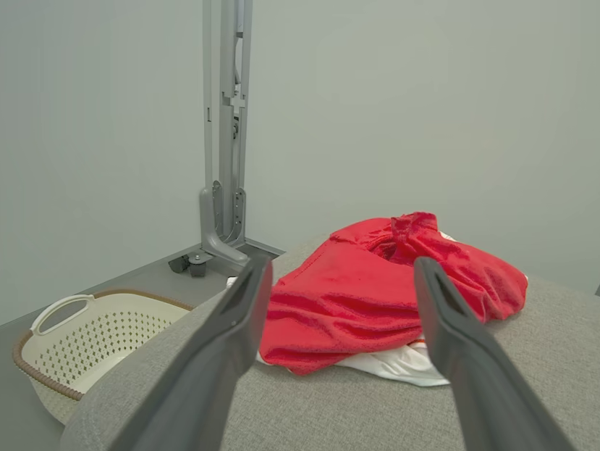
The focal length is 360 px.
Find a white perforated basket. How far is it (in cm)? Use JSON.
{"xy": [66, 354], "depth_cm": 63.3}
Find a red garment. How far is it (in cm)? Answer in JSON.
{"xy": [342, 310], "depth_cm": 29.7}
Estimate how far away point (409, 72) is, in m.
0.780
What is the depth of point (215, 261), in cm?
107.7
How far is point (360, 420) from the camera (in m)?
0.262
